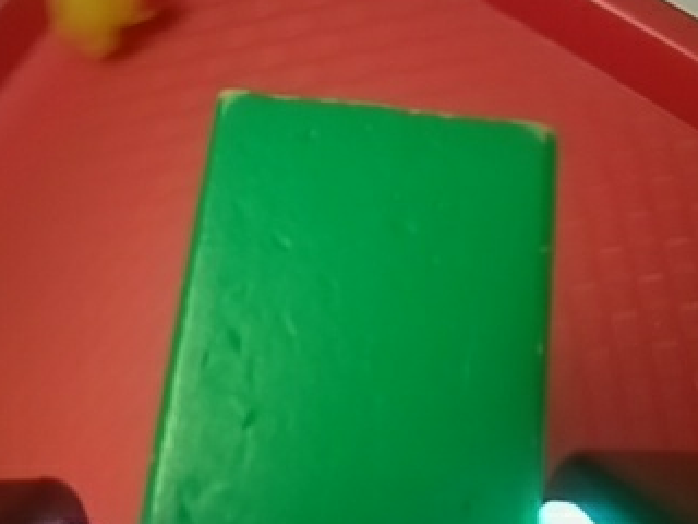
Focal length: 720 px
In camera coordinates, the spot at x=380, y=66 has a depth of 0.210 m.
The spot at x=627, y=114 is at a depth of 0.202 m.
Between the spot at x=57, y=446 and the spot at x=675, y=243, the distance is 0.182 m.
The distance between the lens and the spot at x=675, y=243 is 0.191 m.
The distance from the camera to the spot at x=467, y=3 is 0.213 m.
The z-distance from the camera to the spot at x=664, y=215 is 0.193 m.
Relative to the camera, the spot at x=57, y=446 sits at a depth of 0.208 m.
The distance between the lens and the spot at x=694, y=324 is 0.186 m.
